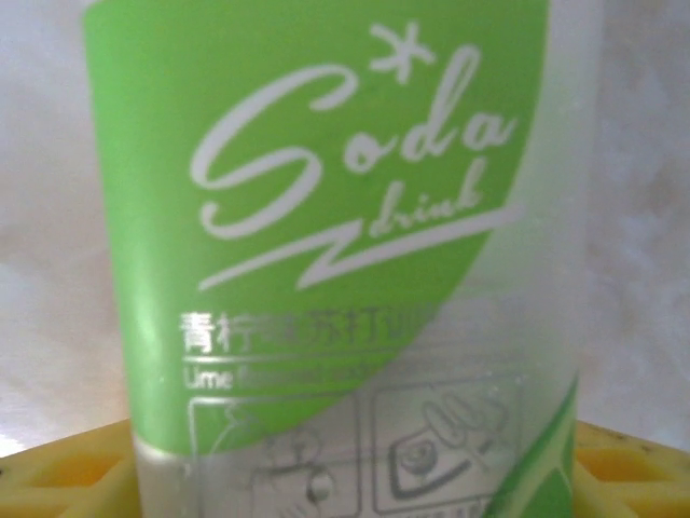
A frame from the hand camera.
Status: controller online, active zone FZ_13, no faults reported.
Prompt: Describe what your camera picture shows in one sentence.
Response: A close-up of a green and clear soda drink bottle with white lettering, with yellow gripper parts at the lower corners and a pale mottled surface behind it.

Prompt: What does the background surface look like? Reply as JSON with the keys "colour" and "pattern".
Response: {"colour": "pale grey-white", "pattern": "mottled, marble-like"}

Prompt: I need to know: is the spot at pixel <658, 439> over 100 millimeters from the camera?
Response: yes

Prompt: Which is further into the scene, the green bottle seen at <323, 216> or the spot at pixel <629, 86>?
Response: The farther one is the spot at pixel <629, 86>.

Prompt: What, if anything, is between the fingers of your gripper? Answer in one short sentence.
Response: A soda drink bottle is between the yellow fingers, though it isn't clear whether they are gripping it.

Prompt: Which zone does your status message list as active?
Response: Zone FZ_13

